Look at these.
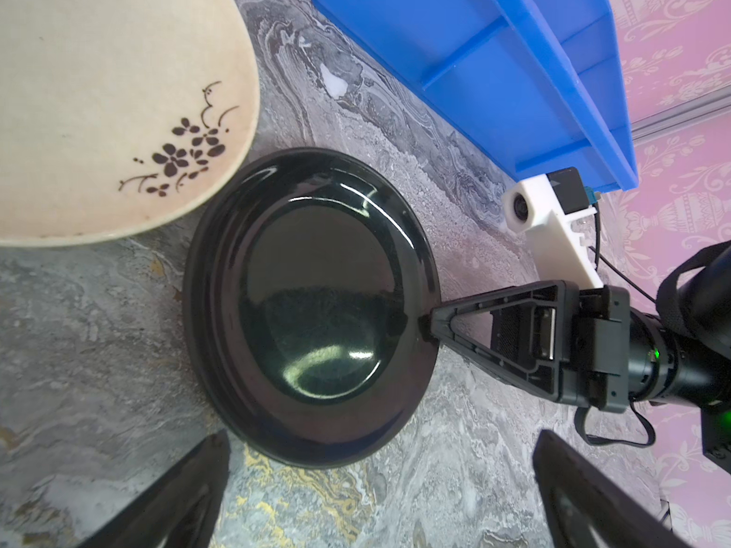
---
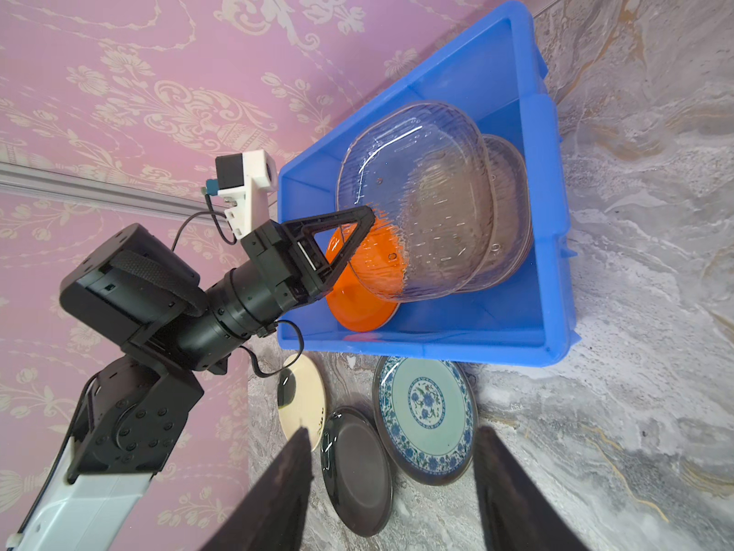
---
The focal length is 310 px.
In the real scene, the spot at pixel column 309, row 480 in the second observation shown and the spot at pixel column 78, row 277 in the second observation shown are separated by 8.8in, point to point.
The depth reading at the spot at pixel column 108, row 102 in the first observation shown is 5.0in.
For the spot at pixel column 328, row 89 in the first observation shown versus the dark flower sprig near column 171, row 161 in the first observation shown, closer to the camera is the dark flower sprig near column 171, row 161 in the first observation shown.
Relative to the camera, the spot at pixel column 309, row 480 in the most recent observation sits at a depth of 3.9in.
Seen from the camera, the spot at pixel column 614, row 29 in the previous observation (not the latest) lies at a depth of 14.5in.
